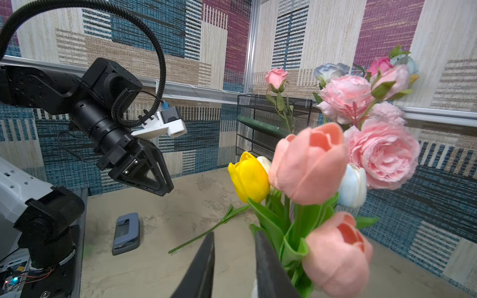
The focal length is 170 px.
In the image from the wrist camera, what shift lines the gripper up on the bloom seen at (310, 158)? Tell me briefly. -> Slide 3.4 cm to the right and 4.9 cm up.
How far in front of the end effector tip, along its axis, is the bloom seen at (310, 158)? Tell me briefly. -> Something like 0.6 cm.
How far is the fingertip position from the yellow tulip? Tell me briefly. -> About 6.4 cm from the yellow tulip.
